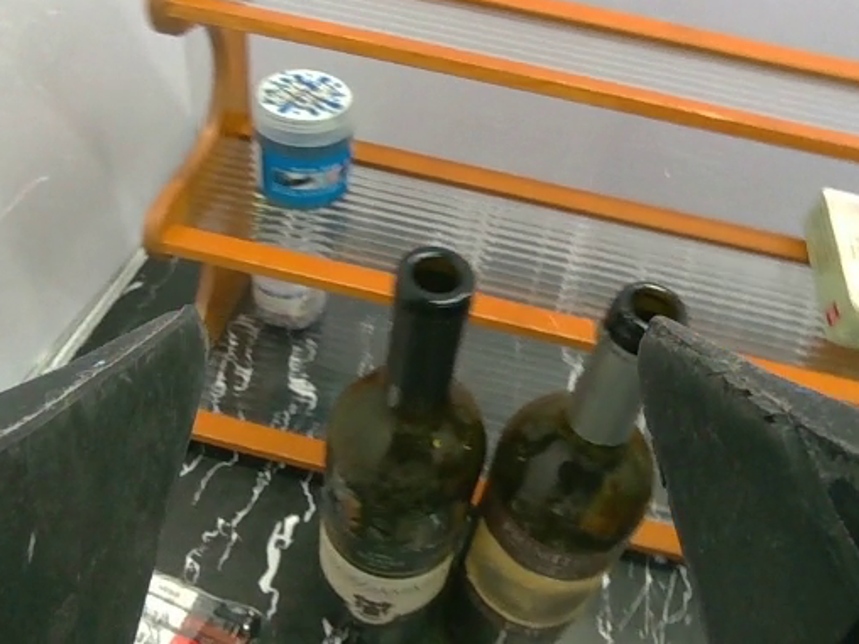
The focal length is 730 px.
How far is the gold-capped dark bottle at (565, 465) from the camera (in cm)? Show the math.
Actual size ~ 6.8 cm
Endpoints: (499, 444), (651, 492)
Apparent size = sqrt((651 - 499)**2 + (492 - 444)**2) = 159 px
Distance = focal length * actual size / apparent size = 730 * 6.8 / 159 = 31.2 cm
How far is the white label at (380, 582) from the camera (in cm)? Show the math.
Actual size ~ 5.8 cm
Endpoints: (324, 570), (434, 595)
Apparent size = sqrt((434 - 324)**2 + (595 - 570)**2) = 113 px
Distance = focal length * actual size / apparent size = 730 * 5.8 / 113 = 37.5 cm
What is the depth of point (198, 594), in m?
0.432
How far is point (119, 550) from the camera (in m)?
0.110
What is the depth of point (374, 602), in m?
0.370
